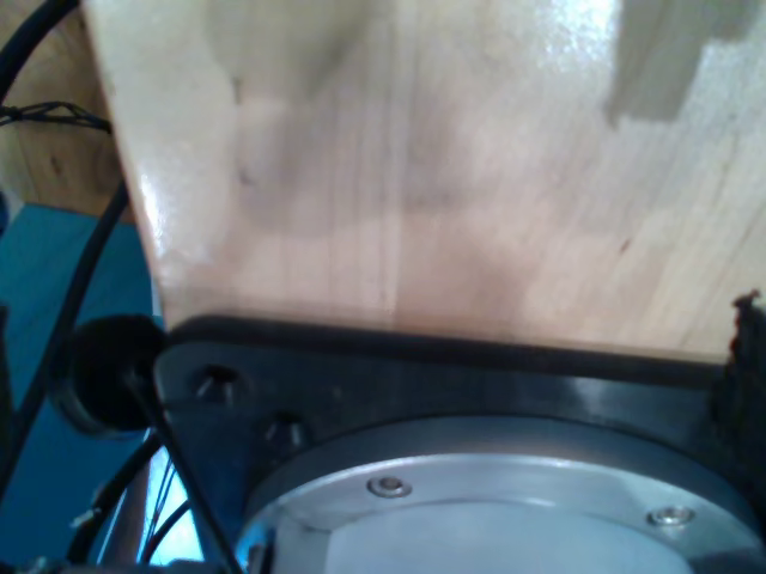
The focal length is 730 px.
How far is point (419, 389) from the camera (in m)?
0.136
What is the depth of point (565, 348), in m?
0.131
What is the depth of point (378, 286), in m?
0.125
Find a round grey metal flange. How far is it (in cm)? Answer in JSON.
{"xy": [506, 493], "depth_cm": 13.7}
